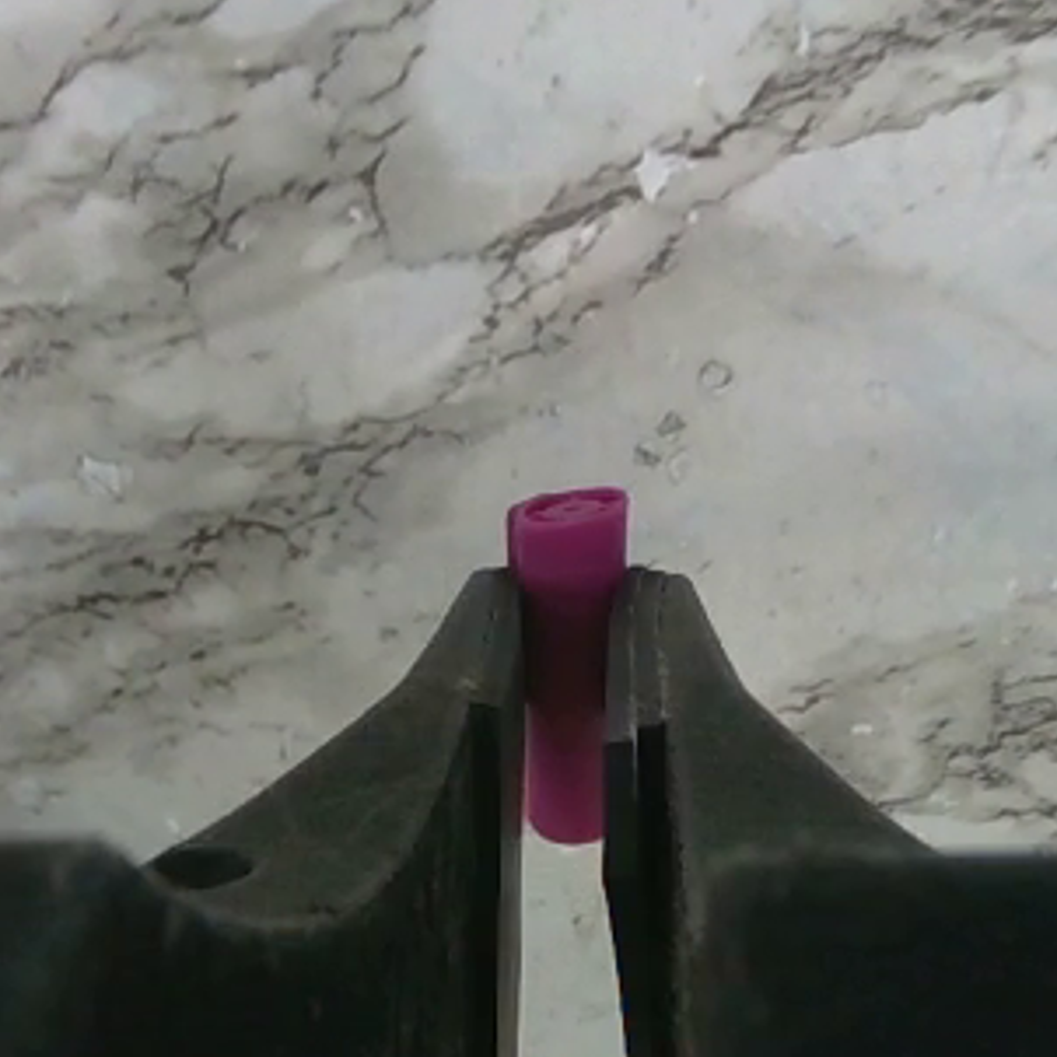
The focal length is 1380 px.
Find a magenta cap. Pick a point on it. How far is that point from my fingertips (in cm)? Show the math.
Where the fingertips would meet: at (580, 599), depth ≈ 14.9 cm
Magenta cap: at (568, 526), depth ≈ 13.9 cm
Ahead = object depth - fingertip depth = 13.9 - 14.9 = -1.0 cm
Right of the fingertips ≈ -0.1 cm
Down from the fingertips ≈ -0.9 cm
Distance = sqrt(ahead^2 + right^2 + down^2) = sqrt((-1.0)^2 + (-0.1)^2 + (-0.9)^2) = 1.3 cm
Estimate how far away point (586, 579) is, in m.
0.140
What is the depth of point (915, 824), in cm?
24.9
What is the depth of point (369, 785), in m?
0.088
